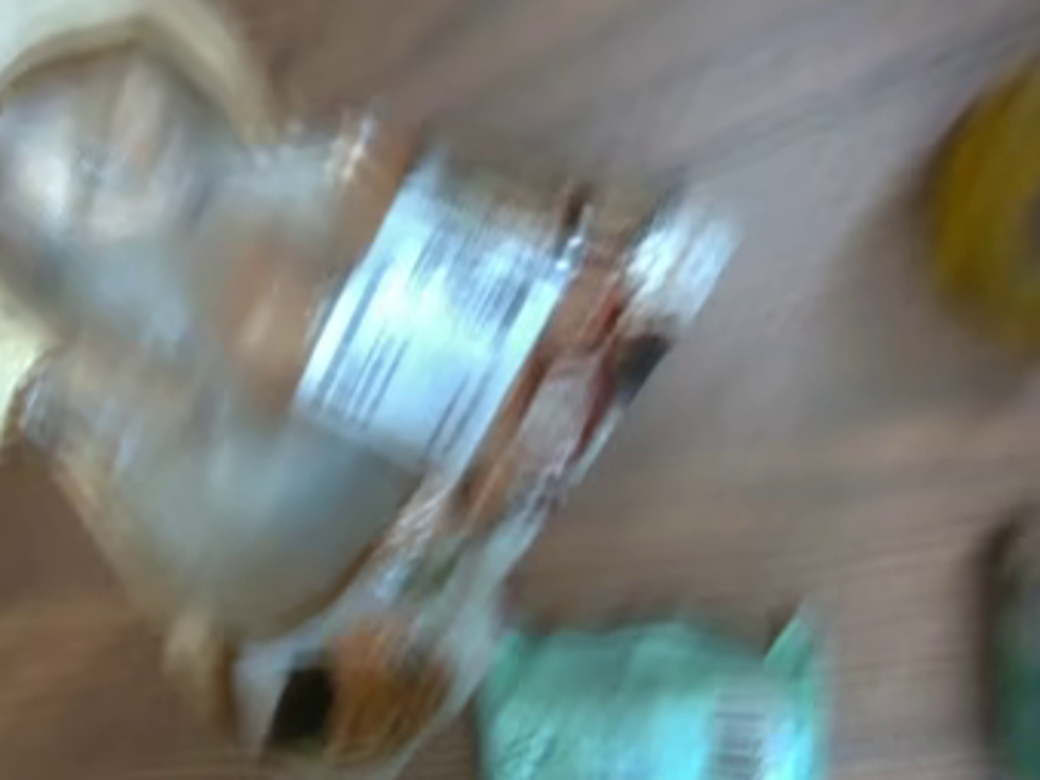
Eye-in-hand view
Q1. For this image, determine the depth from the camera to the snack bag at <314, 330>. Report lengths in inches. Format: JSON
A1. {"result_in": 8.3}

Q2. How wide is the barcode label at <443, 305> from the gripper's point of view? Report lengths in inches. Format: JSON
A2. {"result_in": 1.5}

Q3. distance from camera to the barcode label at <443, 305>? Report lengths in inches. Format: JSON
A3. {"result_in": 8.0}

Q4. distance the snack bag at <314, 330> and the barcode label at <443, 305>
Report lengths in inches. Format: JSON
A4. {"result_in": 1.1}

